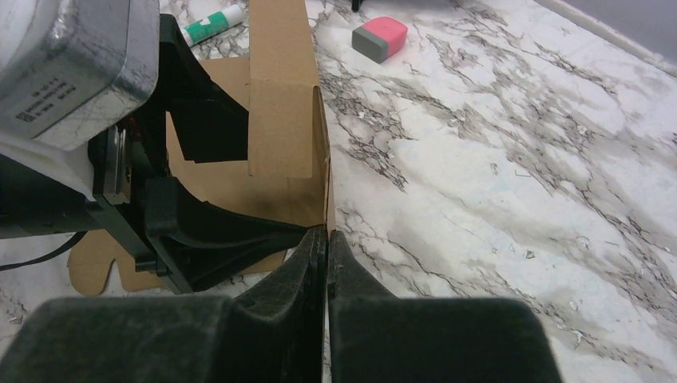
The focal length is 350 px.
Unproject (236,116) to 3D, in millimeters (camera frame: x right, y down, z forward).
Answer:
(-60, -45, 201)

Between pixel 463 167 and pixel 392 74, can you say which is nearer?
pixel 463 167

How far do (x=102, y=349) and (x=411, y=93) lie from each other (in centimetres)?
34.6

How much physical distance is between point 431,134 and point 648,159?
0.189 m

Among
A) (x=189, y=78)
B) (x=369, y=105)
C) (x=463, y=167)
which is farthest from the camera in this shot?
(x=369, y=105)

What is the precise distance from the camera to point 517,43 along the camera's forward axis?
15.35 inches

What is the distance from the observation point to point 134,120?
5.25 inches

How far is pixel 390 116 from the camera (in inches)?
12.86

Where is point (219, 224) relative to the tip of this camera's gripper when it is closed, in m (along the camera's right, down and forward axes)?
(-0.049, -0.005, 0.006)

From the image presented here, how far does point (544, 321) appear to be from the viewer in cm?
22.5

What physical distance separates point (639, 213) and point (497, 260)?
0.128m

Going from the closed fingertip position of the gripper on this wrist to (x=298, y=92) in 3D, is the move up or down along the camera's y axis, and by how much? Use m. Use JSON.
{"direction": "up", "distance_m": 0.062}

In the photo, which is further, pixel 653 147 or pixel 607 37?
pixel 607 37

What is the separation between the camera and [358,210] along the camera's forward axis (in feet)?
0.891

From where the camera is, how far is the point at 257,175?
0.145 metres

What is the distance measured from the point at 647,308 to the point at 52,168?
33.2cm

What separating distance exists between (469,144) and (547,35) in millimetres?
209

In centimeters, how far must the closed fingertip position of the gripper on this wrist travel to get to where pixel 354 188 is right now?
13.7

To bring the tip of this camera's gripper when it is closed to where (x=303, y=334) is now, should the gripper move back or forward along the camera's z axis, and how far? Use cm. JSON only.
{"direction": "back", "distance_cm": 7.4}

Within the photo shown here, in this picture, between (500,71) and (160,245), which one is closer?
(160,245)

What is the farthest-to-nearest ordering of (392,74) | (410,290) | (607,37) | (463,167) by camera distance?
(607,37) > (392,74) > (463,167) > (410,290)

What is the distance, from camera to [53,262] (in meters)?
0.248

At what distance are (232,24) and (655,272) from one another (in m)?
0.459

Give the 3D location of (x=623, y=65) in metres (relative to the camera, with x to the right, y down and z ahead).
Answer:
(0.305, -0.139, 0.369)

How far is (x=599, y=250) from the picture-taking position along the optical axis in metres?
0.253

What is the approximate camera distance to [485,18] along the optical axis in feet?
1.366

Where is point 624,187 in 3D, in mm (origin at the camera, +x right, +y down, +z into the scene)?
(235, -5, 283)
